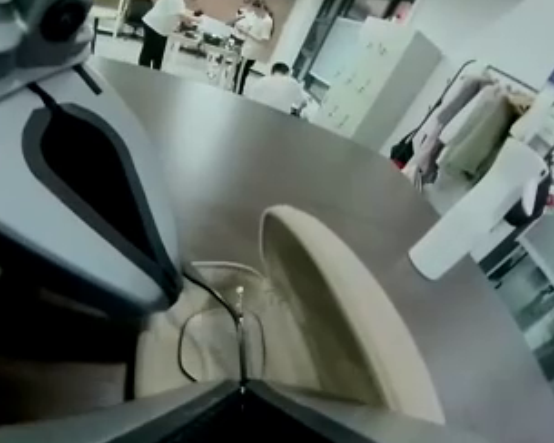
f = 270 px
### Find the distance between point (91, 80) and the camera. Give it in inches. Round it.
about 4 in

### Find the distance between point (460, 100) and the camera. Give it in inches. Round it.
about 70 in

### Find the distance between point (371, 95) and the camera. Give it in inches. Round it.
about 107 in

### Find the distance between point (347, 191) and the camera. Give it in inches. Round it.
about 17 in

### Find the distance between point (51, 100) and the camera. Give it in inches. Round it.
about 3 in

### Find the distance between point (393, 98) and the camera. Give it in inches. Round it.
about 105 in

